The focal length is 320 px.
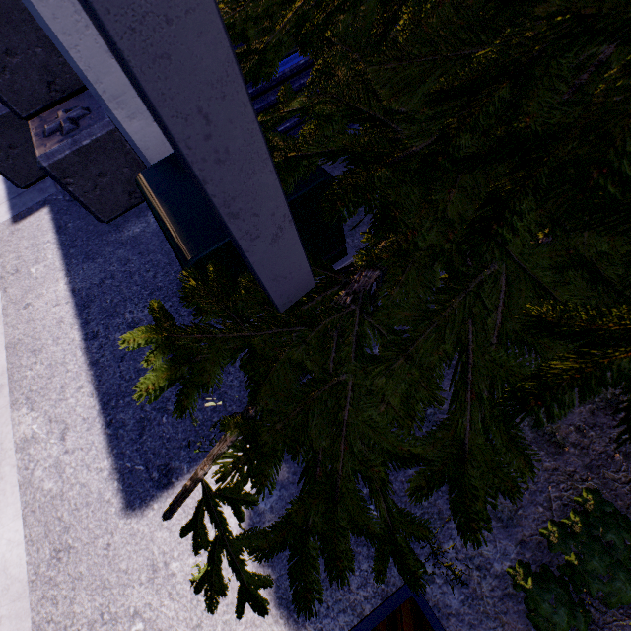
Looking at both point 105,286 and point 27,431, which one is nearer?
point 27,431

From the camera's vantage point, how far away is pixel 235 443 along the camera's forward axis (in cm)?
101

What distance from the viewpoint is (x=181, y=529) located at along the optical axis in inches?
35.3

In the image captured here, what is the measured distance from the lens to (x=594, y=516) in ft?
6.40

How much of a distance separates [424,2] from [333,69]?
0.44 metres

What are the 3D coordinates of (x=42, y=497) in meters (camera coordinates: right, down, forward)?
(-2.42, 1.62, 2.80)

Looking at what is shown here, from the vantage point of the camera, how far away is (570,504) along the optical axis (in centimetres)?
216

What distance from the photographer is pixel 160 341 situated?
1.20m

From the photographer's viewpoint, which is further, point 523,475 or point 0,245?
point 0,245

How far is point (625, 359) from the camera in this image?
0.71 meters

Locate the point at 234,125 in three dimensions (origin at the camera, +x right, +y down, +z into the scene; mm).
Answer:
(-166, -388, 645)

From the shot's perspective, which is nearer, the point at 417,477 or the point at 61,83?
the point at 417,477

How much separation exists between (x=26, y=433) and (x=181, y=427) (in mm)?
1701

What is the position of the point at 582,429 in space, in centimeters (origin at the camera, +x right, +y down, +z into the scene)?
(198, 85, 234)

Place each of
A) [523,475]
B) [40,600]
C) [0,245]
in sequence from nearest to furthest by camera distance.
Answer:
[523,475] < [40,600] < [0,245]

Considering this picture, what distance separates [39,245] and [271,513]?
4.89 meters

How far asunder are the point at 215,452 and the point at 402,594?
1.96 meters

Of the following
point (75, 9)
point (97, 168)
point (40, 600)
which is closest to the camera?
point (75, 9)

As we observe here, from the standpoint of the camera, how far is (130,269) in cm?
393

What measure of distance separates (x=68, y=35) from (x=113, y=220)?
2.64 metres

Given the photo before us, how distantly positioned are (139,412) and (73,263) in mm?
2546

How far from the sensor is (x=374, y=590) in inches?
84.5

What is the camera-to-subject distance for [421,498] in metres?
1.07
